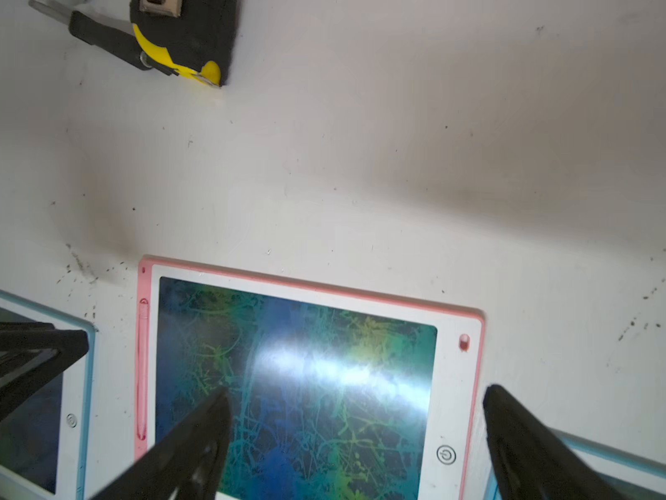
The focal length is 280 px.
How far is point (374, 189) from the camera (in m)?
0.197
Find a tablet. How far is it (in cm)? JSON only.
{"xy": [346, 372], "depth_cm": 20.8}
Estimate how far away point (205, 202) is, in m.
0.227
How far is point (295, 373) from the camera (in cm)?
21.7
